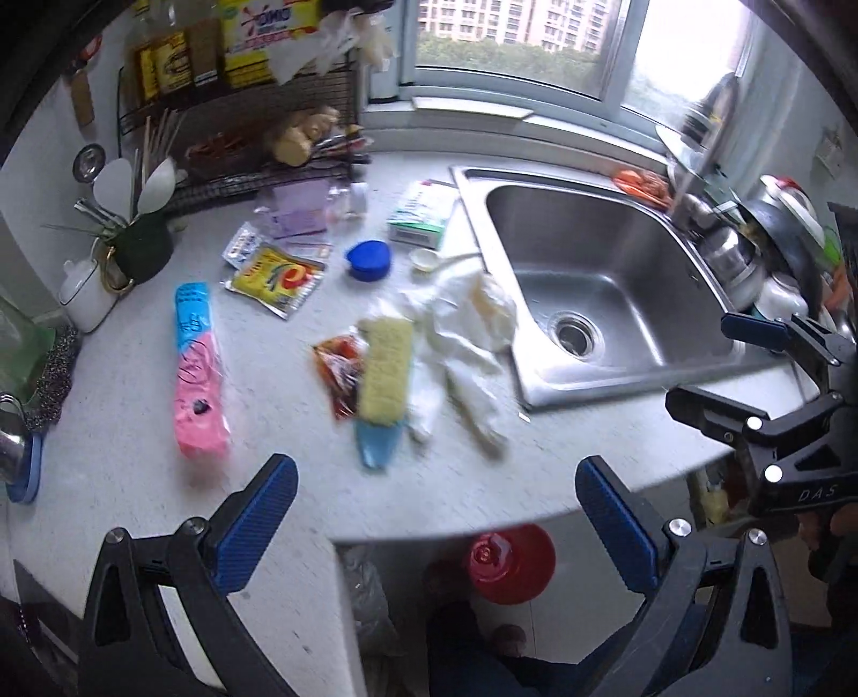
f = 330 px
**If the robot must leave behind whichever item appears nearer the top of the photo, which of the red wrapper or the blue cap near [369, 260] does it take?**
The red wrapper

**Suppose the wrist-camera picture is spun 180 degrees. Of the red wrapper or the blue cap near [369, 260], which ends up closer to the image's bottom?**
The blue cap

